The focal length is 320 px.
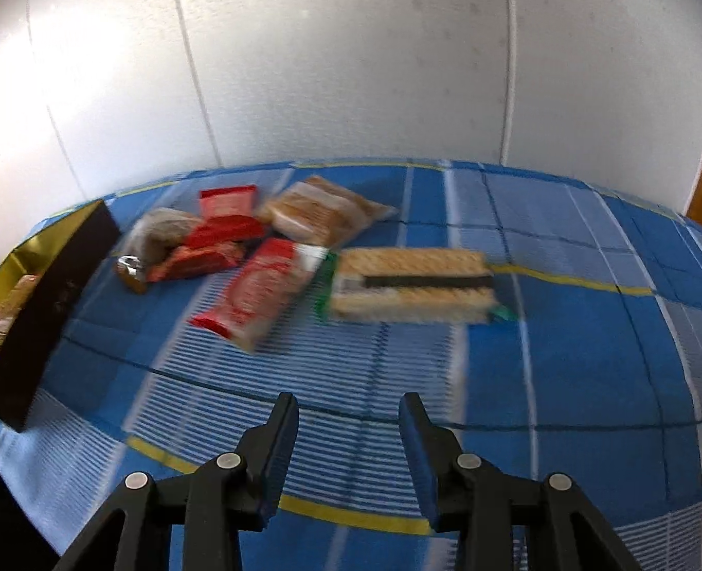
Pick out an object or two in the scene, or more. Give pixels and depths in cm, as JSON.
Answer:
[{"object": "blue checked cloth", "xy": [587, 348], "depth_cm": 14.1}, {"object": "wafer packet", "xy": [410, 286], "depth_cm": 16.7}, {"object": "red wrapper", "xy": [263, 290], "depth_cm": 18.0}]

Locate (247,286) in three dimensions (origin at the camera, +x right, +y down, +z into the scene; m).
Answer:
(-0.061, 0.000, 0.181)

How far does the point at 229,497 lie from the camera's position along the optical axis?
5.9 cm

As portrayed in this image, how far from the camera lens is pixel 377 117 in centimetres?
34.3

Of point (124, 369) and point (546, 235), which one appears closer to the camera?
point (124, 369)

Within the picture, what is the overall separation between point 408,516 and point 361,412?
0.173 feet

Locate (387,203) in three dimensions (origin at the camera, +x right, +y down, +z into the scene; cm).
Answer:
(3.0, -7.0, 26.2)

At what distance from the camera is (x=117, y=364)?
16.8 cm

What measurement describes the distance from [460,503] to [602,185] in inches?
17.99

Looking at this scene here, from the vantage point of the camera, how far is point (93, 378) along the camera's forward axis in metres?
0.161

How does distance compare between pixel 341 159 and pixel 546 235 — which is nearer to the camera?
pixel 546 235

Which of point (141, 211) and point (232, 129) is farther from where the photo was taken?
point (232, 129)

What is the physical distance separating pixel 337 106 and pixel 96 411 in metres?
0.386

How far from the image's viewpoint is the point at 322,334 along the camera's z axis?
171mm

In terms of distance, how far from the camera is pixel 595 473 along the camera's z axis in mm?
92

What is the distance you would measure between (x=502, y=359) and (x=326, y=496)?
107 millimetres

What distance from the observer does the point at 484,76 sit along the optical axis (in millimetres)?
279

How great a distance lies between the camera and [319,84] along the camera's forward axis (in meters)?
0.323
